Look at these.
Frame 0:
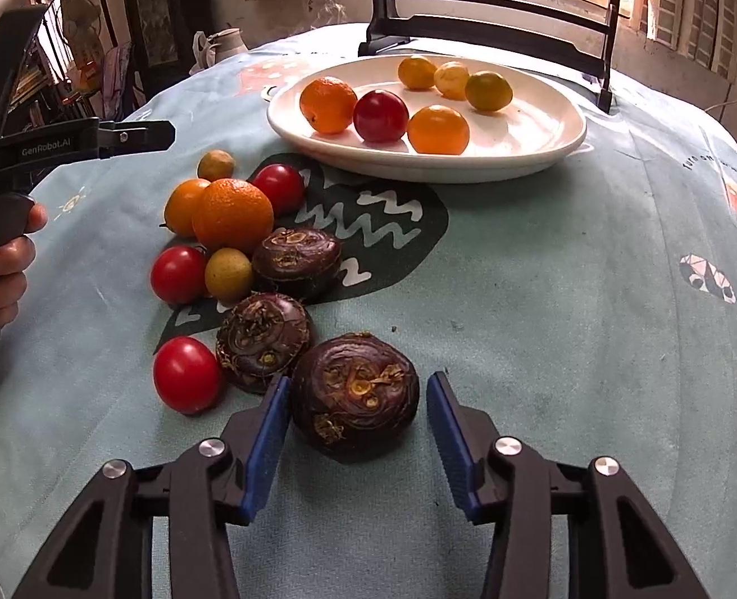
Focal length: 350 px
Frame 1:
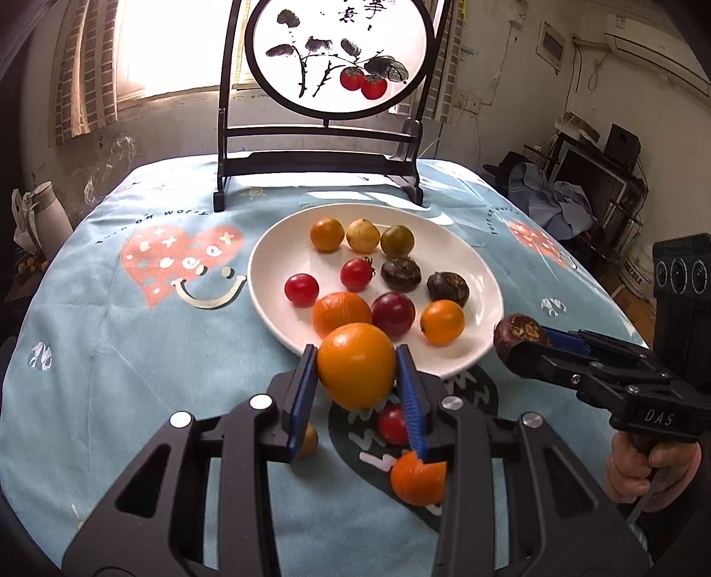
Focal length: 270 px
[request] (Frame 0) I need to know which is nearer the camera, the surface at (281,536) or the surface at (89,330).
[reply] The surface at (281,536) sits closer.
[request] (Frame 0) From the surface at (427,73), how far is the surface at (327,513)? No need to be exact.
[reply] Approximately 36 centimetres.
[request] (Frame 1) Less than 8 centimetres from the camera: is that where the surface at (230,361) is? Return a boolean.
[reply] False
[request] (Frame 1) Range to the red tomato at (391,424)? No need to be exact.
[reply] It's about 16 centimetres away.
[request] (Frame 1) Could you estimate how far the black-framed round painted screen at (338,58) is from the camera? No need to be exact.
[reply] It's roughly 33 centimetres from the lens.
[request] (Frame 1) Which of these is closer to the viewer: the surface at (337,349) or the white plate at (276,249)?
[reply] That would be the surface at (337,349).
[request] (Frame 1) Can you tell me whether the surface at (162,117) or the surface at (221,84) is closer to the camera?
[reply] The surface at (221,84) is closer.
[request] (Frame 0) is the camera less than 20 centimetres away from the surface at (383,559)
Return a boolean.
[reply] True
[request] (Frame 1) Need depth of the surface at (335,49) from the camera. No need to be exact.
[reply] About 31 centimetres from the camera.
